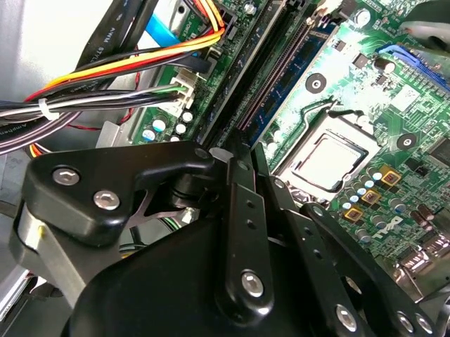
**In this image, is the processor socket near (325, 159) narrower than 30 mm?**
No.

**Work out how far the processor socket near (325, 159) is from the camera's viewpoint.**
181 mm.

